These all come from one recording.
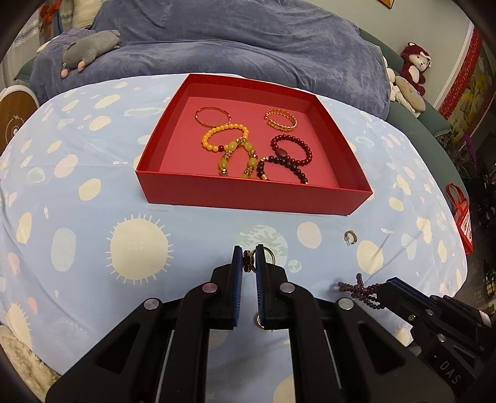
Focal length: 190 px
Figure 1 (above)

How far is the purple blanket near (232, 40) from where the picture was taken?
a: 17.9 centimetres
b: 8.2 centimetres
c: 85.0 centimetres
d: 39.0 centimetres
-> c
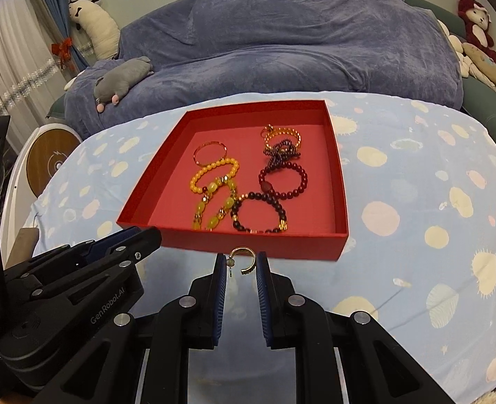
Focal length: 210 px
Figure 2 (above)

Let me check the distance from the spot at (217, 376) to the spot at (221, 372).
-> 0.5 centimetres.
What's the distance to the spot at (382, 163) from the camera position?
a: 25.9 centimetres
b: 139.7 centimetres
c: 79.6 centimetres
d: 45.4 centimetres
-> a
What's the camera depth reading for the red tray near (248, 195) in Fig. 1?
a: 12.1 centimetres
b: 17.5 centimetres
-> b
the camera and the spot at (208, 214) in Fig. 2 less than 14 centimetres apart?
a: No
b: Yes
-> a
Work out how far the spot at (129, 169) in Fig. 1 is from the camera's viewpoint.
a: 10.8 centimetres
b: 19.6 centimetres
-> b
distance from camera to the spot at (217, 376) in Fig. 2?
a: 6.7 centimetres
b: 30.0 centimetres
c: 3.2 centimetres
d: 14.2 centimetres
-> d
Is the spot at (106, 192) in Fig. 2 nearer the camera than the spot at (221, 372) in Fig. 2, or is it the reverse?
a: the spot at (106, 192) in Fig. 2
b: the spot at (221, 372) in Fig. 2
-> b
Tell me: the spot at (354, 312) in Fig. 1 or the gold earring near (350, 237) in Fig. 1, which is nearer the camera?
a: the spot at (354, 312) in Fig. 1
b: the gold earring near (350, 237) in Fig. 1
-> a
